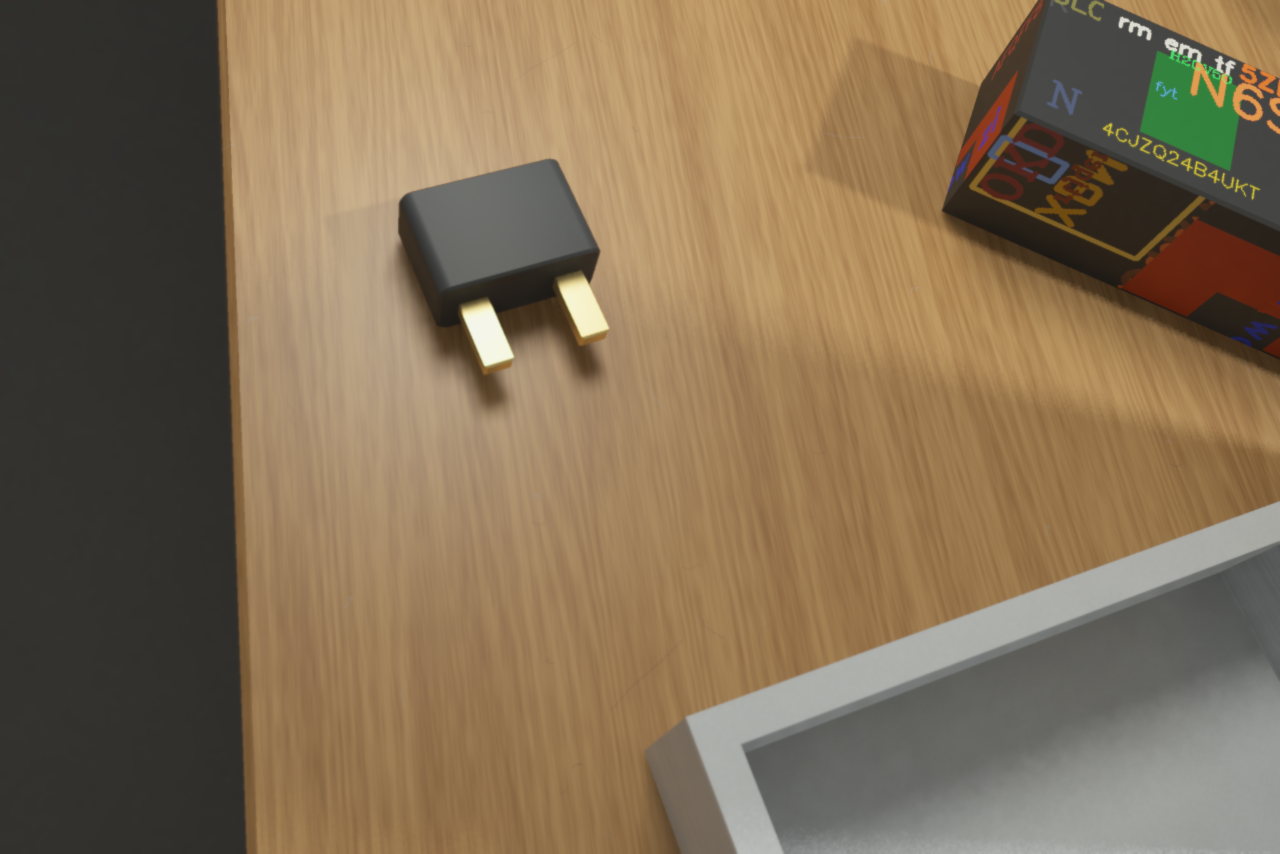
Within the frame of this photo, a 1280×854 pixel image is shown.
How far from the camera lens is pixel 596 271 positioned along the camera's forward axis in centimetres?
27.1

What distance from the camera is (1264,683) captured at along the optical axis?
25.8 centimetres

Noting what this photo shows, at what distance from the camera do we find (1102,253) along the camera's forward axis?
29.0cm

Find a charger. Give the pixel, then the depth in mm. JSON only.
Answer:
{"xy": [502, 253], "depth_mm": 248}

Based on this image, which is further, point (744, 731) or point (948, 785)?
point (948, 785)

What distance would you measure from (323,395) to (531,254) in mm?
52

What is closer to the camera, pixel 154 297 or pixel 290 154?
pixel 290 154

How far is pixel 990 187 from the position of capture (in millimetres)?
285

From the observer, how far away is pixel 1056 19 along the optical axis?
0.278 m

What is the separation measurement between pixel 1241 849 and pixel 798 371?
13.5cm

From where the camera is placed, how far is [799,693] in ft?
0.666

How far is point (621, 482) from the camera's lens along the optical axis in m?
0.251

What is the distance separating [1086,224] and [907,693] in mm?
124

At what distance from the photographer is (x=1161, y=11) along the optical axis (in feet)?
1.136

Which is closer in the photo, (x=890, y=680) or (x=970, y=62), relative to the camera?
(x=890, y=680)

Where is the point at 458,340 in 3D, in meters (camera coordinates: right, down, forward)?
(-0.039, -0.019, 0.257)

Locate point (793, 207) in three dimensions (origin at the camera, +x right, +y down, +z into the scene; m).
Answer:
(0.038, -0.054, 0.290)
